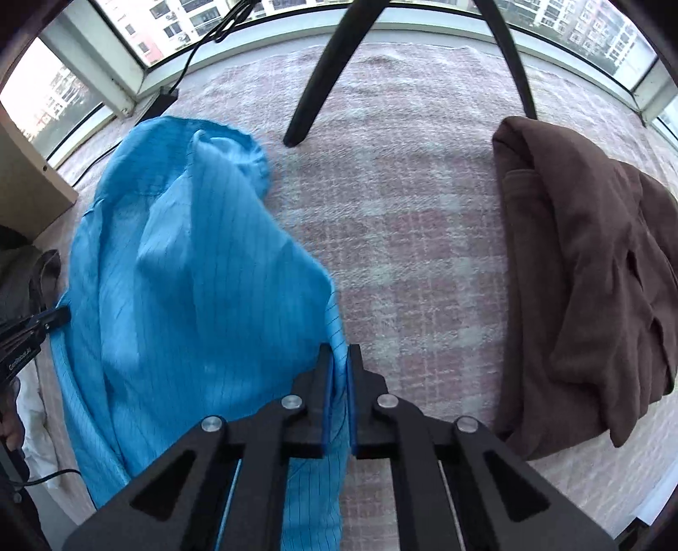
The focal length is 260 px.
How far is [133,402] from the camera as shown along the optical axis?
0.106 m

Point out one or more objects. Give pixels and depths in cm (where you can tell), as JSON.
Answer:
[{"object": "whole brown garment", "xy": [592, 271]}, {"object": "tripod legs", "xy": [322, 76], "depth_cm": 11.7}]

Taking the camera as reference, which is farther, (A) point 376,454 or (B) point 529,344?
(B) point 529,344

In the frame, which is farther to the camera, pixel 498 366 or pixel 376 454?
pixel 498 366

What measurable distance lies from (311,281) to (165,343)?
83 mm

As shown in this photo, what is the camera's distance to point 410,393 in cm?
12.7

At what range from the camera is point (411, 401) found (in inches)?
4.95

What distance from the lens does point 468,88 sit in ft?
0.513

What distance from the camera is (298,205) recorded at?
0.150 metres

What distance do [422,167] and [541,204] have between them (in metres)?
0.077

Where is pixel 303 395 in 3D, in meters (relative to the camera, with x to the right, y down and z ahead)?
(-0.012, 0.039, 0.081)

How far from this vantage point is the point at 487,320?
128 mm

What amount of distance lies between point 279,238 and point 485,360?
0.126 meters

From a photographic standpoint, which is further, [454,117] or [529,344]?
[454,117]

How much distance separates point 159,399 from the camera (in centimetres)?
10.7

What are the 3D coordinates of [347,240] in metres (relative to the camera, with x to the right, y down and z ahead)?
(0.005, -0.022, 0.144)

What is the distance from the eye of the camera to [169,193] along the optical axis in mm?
122

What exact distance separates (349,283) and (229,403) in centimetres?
8.9
